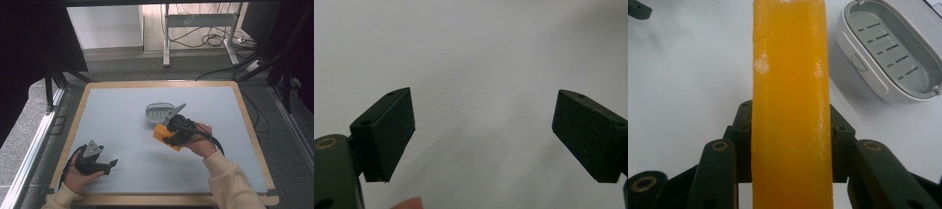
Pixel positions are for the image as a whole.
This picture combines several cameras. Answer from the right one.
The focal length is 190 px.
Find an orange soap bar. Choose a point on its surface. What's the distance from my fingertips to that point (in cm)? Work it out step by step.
Where the fingertips would meet: at (783, 115), depth ≈ 11.2 cm
Orange soap bar: at (790, 100), depth ≈ 7.3 cm
Forward = object depth − fingertip depth = 7.3 − 11.2 = -3.9 cm
Right of the fingertips ≈ 0.0 cm
Down from the fingertips ≈ -0.8 cm
Distance = √(forward² + right² + down²) = √((-3.9)² + 0.0² + (-0.8)²) = 4.0 cm
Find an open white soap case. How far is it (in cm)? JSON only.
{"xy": [895, 52], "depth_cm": 20.7}
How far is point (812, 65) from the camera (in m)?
0.074
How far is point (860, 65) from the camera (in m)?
0.185
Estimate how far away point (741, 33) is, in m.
0.245
